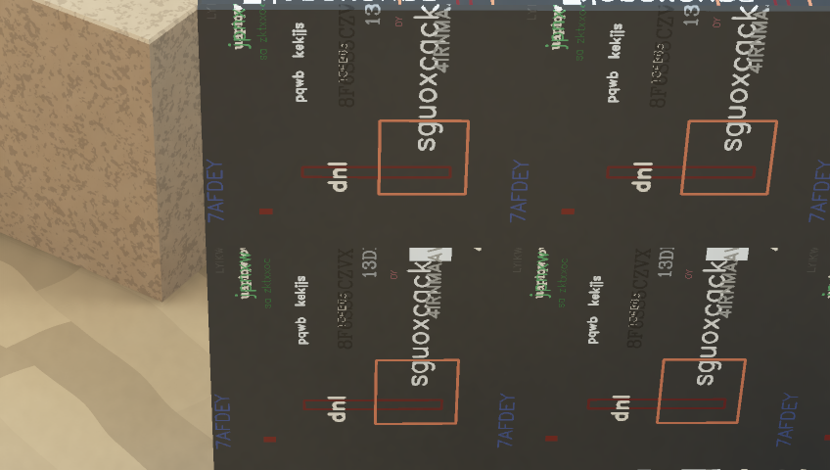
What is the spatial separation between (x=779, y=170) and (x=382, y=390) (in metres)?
0.100

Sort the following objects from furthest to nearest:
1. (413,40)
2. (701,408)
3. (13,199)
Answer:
(13,199), (701,408), (413,40)

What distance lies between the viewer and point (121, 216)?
2.276ft

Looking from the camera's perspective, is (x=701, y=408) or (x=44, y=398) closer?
(x=701, y=408)

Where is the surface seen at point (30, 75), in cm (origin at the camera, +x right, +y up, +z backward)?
(-10.6, 4.4, -68.4)

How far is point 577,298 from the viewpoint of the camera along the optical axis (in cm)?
52.7

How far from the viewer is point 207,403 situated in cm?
67.0

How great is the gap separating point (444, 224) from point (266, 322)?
0.046 m

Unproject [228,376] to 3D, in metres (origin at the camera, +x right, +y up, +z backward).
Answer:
(-0.040, -0.031, -0.537)

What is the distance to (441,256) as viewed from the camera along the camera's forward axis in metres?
0.519

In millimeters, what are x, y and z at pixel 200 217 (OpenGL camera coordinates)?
(-61, 5, -705)

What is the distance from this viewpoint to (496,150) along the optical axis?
0.504m

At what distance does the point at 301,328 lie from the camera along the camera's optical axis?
1.738 feet

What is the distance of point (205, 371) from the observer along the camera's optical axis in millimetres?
680

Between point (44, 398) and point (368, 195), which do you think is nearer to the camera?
point (368, 195)

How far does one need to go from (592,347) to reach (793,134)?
67 mm

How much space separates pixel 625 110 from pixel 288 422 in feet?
0.353

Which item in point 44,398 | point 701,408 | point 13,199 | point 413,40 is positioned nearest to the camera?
point 413,40

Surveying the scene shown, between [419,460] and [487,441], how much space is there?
1.6cm

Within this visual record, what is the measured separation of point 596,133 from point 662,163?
0.016 m

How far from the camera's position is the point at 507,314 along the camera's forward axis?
1.736ft

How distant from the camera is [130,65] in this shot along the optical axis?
660mm
